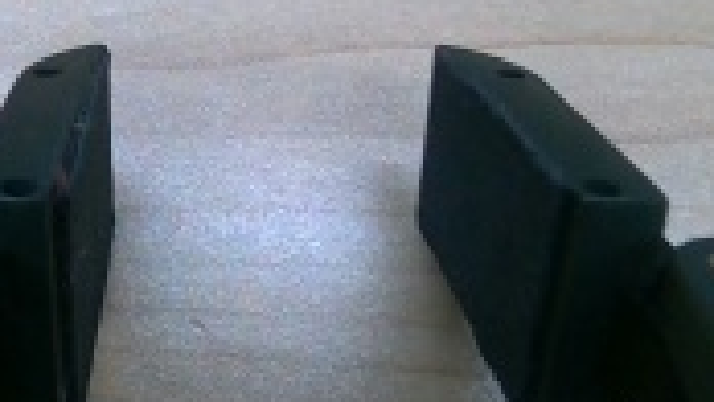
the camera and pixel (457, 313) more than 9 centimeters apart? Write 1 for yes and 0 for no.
1
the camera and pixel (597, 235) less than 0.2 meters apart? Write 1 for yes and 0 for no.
1
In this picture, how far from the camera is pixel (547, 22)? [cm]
about 13.2 centimeters
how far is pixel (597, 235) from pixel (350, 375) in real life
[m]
about 0.044 meters
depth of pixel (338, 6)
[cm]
about 12.8 centimeters
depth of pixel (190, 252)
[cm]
about 11.1 centimeters
